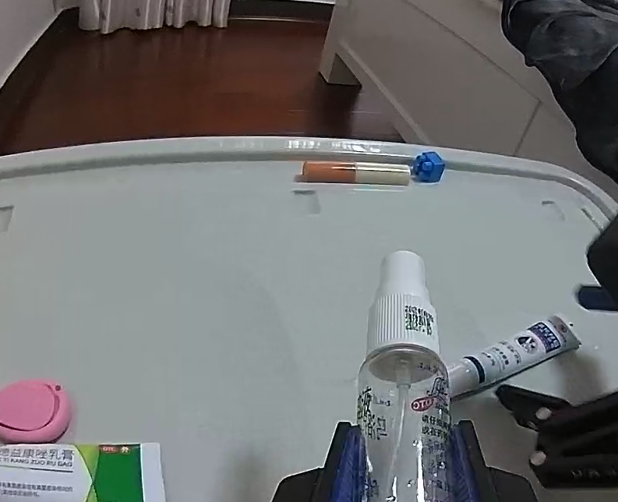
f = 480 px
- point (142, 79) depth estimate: 1357 millimetres
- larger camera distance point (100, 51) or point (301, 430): point (100, 51)
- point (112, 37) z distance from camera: 1627 millimetres
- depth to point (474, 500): 75 millimetres
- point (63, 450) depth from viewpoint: 175 millimetres
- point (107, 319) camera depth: 244 millimetres
